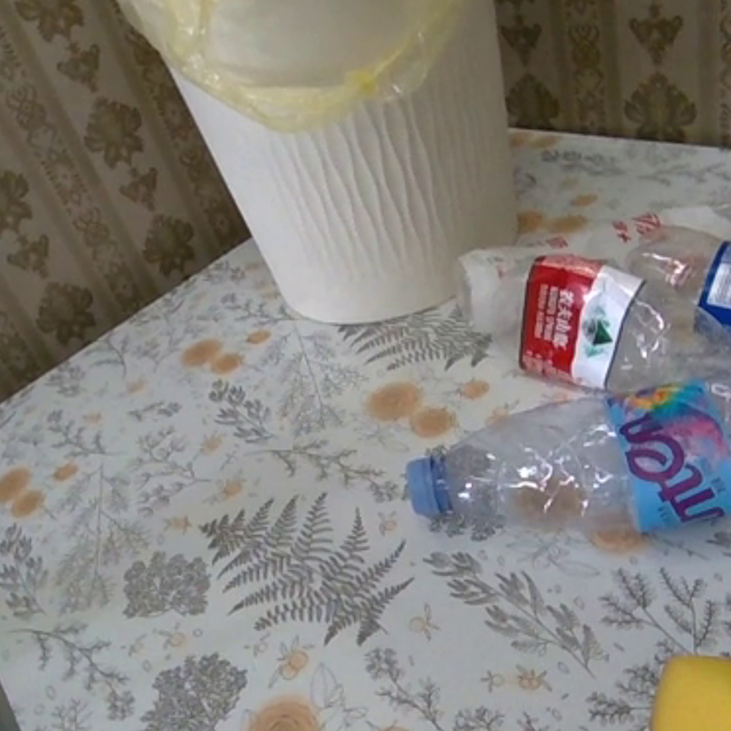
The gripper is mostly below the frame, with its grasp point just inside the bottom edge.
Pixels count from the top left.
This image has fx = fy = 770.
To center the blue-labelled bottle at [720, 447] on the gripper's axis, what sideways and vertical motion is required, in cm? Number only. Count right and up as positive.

[21.5, -9.6]

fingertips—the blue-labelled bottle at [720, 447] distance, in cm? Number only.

34.0

